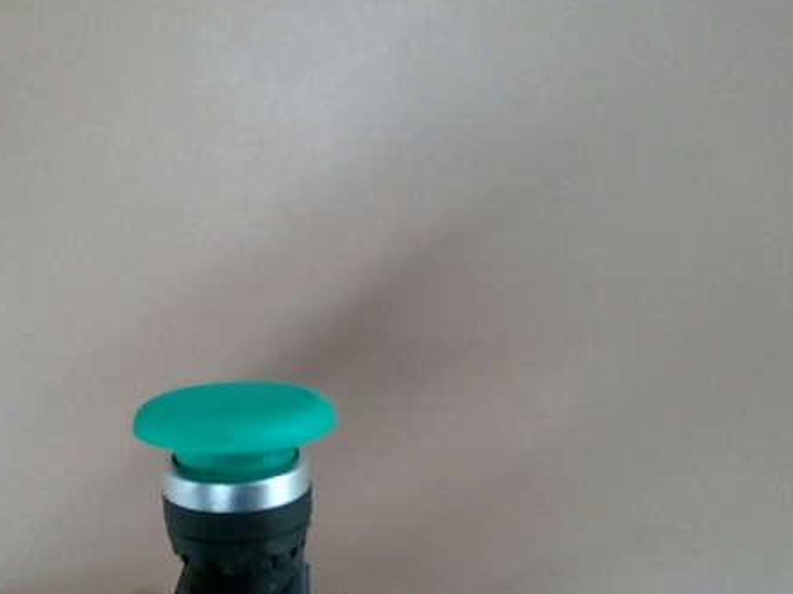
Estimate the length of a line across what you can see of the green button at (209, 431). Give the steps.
Actual size ≈ 3.8 cm
Opposite edges: (133, 431), (330, 431)
Size in pixels = 330 − 133 = 197 px
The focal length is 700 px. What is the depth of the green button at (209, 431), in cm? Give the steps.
Distance = focal length × actual size ÷ size in pixels = 700 × 3.8 ÷ 197 = 13.5 cm
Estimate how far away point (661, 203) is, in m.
0.41
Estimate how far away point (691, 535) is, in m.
0.48
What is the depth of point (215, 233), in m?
0.43
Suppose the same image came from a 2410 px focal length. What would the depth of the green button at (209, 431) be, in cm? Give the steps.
Distance = focal length × actual size ÷ size in pixels = 2410 × 3.8 ÷ 197 = 46.5 cm
